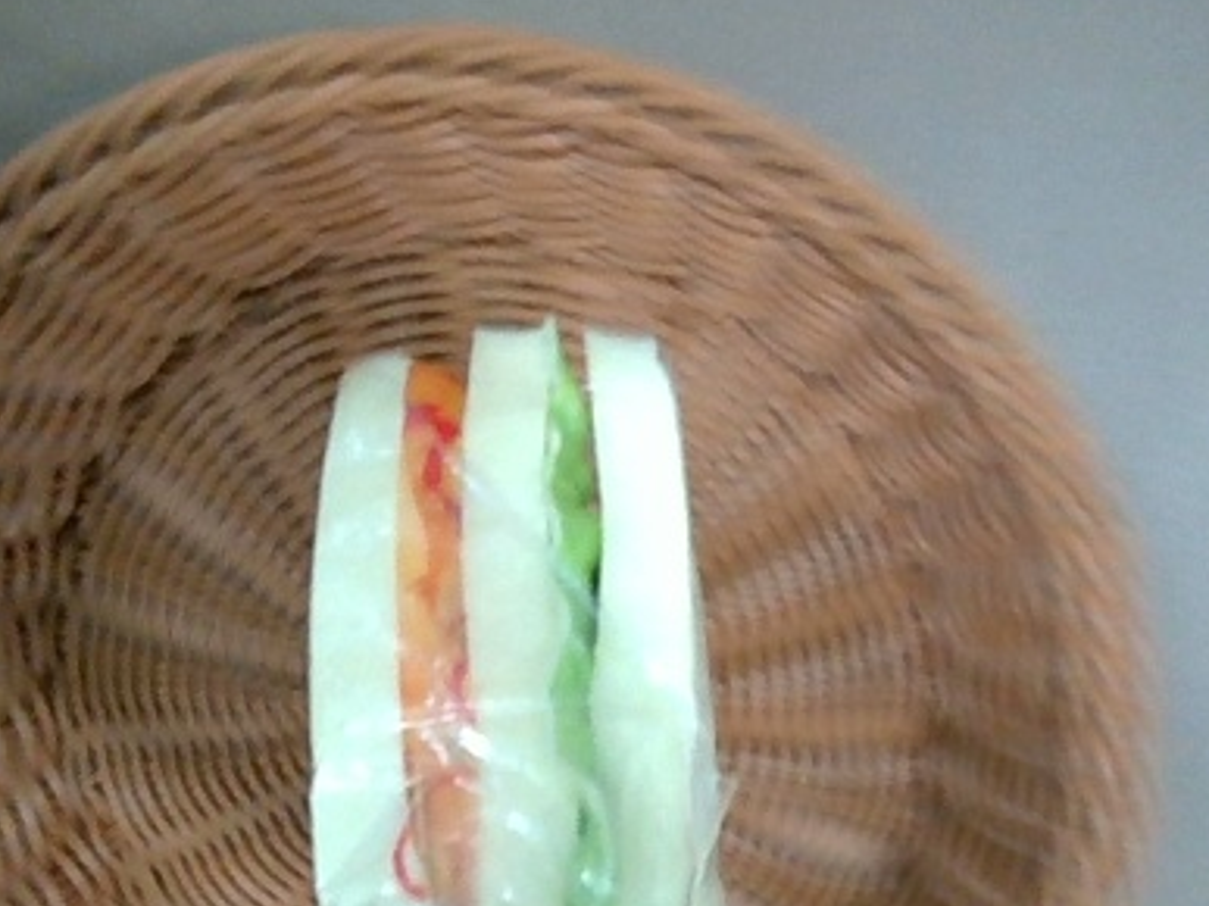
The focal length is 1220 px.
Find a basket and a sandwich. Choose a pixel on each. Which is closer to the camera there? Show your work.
Basket: at (70, 542), depth ≈ 27.3 cm
Sandwich: at (513, 701), depth ≈ 12.7 cm
Comparison: 12.7 < 27.3
Closer: sandwich
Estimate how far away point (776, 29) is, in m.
0.268
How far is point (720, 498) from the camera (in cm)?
27.2
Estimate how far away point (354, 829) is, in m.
0.123
